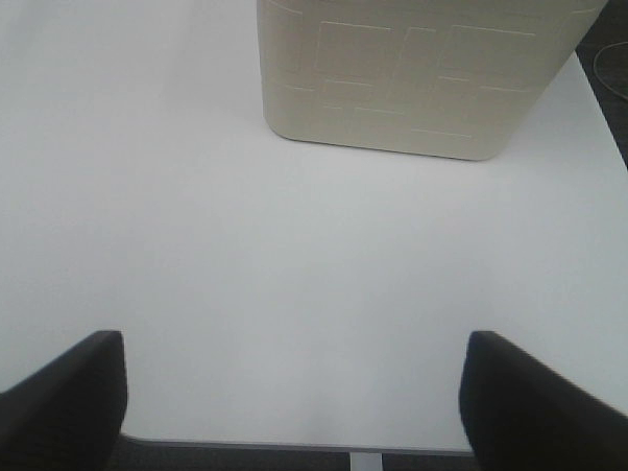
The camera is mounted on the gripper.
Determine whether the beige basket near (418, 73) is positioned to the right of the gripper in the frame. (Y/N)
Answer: Y
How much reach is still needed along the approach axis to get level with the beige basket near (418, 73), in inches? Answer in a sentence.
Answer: Measured along the approach axis, the fingertips are short of the beige basket near (418, 73) by 11.6in.
